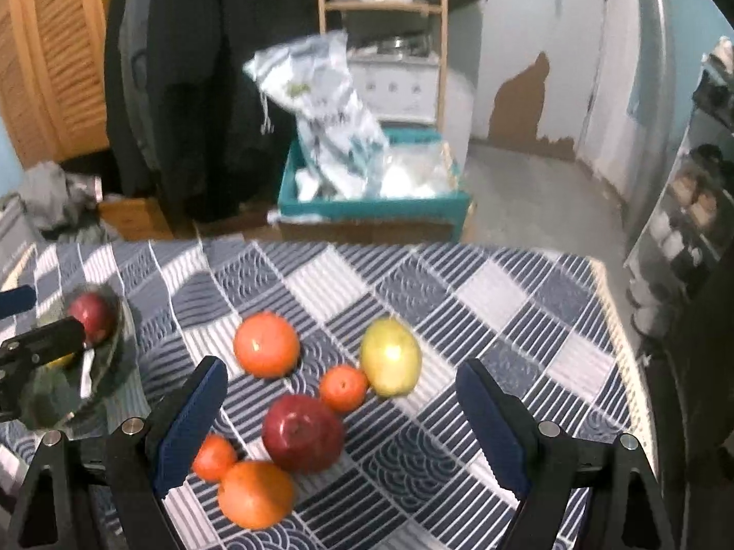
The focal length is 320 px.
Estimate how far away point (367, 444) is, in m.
0.272
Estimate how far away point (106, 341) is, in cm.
35.3
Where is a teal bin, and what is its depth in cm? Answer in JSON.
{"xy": [450, 207], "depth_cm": 54.2}
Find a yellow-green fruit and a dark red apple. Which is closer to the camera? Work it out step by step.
Yellow-green fruit: at (390, 352), depth ≈ 27.7 cm
Dark red apple: at (301, 431), depth ≈ 22.9 cm
Depths: 22.9 < 27.7
Closer: dark red apple
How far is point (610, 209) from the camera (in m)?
1.096
